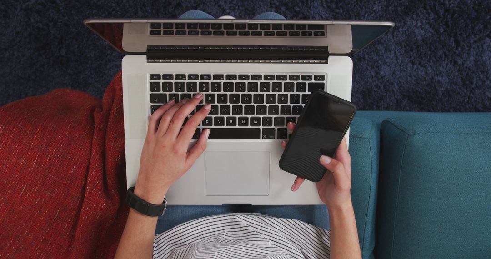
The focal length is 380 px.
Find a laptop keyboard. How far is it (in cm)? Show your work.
Location: (240, 101)
Endpoints: (151, 97), (323, 89)
Span in pixels = sqrt((323 - 151)^2 + (97 - 89)^2) = 172 px
Physical span: about 25.3 cm
Depth = focal length * physical span / span in pixels = 380 * 25.3 / 172 = 55.9 cm
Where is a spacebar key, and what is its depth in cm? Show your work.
Location: (234, 133)
Endpoints: (209, 133), (260, 133)
Span in pixels = 260 - 209 = 51 px
Physical span: about 7.6 cm
Depth = focal length * physical span / span in pixels = 380 * 7.6 / 51 = 56.6 cm
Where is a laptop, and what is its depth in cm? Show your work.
Location: (236, 95)
Endpoints: (123, 105), (349, 82)
Span in pixels = sqrt((349 - 123)^2 + (105 - 82)^2) = 227 px
Physical span: about 33.2 cm
Depth = focal length * physical span / span in pixels = 380 * 33.2 / 227 = 55.6 cm
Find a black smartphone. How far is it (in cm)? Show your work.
Location: (317, 134)
Endpoints: (295, 174), (338, 97)
Span in pixels = sqrt((338 - 295)^2 + (174 - 97)^2) = 88 px
Physical span: about 12.8 cm
Depth = focal length * physical span / span in pixels = 380 * 12.8 / 88 = 55.3 cm
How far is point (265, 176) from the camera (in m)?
0.586
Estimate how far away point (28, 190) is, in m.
0.551
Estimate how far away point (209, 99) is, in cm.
55.1
